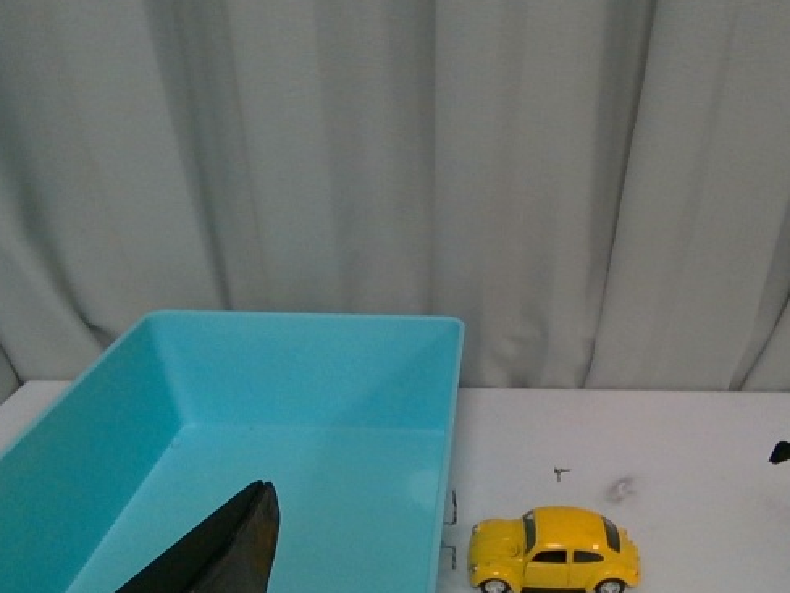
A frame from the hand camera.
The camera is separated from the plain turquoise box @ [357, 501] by 449 millimeters.
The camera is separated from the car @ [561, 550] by 373 millimeters.
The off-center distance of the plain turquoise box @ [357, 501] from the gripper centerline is 86 millimeters left.
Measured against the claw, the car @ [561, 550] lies right.
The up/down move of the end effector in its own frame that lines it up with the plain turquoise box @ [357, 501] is 246 millimeters down.
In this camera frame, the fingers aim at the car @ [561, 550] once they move down.
